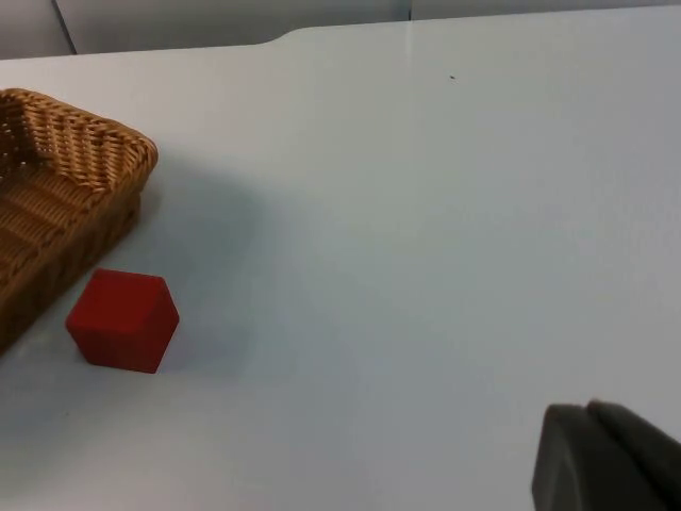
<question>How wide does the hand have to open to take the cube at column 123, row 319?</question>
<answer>The cube at column 123, row 319: about 7.2 cm.</answer>
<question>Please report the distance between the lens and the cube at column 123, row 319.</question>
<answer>Depth: 42.0 cm.</answer>
